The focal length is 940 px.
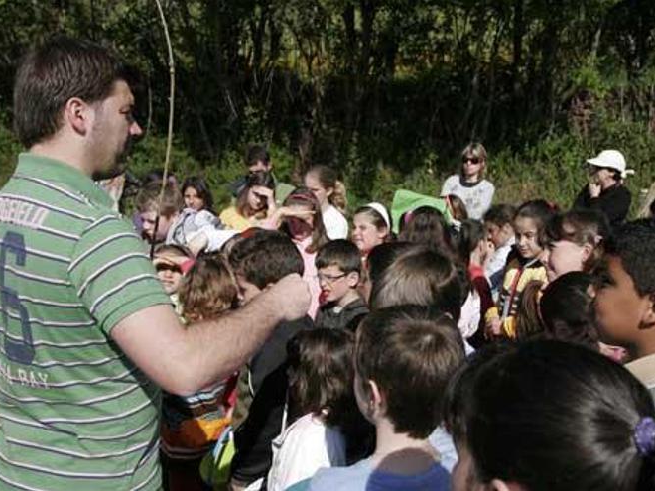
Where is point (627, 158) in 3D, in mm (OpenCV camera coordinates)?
(3834, -1116, 11879)

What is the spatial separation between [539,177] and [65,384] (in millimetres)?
10266

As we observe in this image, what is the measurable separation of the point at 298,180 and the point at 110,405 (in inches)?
397

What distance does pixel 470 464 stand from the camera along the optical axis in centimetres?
170

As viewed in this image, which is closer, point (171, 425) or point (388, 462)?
point (388, 462)

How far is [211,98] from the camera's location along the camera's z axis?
1335 centimetres

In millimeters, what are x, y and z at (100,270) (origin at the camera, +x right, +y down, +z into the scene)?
(-505, 55, 2104)

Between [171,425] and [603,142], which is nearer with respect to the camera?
[171,425]

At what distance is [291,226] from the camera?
5864 mm

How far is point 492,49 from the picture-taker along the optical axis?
12812 millimetres

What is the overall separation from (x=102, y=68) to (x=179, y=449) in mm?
2304

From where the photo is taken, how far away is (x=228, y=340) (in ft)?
6.95

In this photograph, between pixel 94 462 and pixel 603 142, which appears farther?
pixel 603 142

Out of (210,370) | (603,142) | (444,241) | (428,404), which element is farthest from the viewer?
(603,142)

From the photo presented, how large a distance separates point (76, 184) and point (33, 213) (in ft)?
0.40

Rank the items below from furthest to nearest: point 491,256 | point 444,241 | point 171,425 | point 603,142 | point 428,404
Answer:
point 603,142, point 491,256, point 444,241, point 171,425, point 428,404

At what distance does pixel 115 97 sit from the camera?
2306mm

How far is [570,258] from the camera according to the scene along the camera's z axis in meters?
4.40

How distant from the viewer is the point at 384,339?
2.52 m

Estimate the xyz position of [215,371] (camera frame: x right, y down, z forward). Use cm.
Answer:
(-25, 28, 209)

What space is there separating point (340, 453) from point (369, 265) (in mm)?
1273

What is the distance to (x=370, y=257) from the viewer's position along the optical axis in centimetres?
411

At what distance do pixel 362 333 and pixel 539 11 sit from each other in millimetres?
9489
